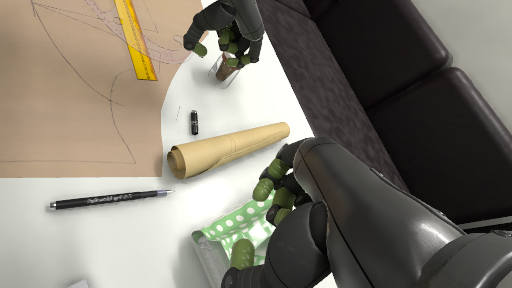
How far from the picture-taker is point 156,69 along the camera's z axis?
1.427 ft

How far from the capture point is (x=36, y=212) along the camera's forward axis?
0.250 m

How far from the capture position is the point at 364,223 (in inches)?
2.92

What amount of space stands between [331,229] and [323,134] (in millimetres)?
809

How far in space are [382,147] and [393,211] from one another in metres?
1.236

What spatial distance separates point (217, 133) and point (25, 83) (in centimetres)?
28.2

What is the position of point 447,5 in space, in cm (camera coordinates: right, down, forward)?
(98.3, -71.1, 115.7)

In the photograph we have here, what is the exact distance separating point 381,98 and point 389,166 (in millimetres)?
378

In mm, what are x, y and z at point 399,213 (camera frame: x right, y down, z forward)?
(45, 22, 71)

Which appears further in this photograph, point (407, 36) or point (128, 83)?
point (407, 36)

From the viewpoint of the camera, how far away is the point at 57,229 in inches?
10.01

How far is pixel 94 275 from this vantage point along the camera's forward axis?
10.05 inches

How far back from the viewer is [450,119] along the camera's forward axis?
3.281ft

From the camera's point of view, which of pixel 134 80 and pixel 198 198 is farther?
pixel 134 80

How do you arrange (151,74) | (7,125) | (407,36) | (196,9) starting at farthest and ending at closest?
(407,36)
(196,9)
(151,74)
(7,125)

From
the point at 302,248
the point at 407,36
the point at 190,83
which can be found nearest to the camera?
the point at 302,248

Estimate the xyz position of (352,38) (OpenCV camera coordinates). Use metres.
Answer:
(0.553, -0.604, 1.291)

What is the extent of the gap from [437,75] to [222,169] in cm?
113.9

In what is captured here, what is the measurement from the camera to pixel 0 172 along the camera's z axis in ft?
0.812

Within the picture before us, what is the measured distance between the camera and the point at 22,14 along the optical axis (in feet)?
1.093

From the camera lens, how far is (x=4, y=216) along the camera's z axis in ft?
0.771

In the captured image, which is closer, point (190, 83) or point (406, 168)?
point (190, 83)

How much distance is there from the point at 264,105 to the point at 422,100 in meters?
0.912
